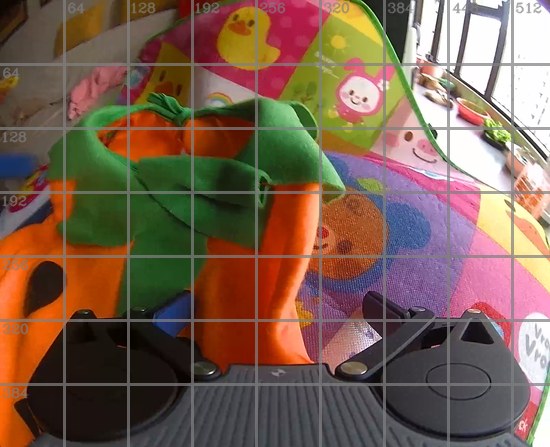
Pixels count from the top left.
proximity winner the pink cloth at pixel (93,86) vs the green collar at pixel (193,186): the green collar
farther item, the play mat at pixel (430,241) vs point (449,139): point (449,139)
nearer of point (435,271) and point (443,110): point (435,271)
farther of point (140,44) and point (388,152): point (140,44)
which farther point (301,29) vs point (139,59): point (139,59)
